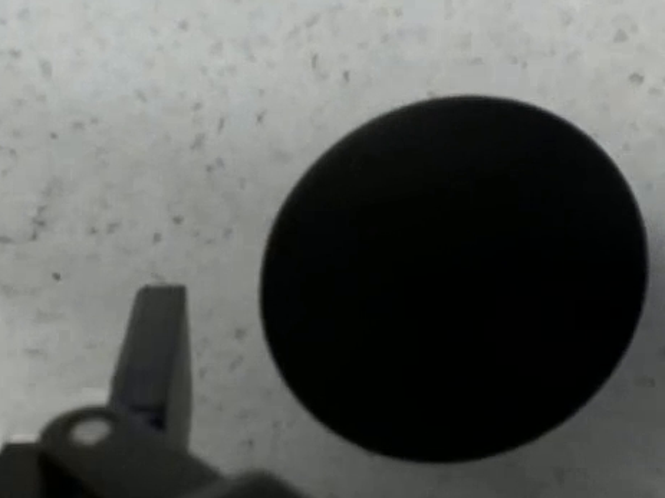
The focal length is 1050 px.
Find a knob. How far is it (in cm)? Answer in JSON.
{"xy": [453, 280], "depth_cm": 15.1}
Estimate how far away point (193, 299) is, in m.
0.221
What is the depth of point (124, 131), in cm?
21.0
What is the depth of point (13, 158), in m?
0.209
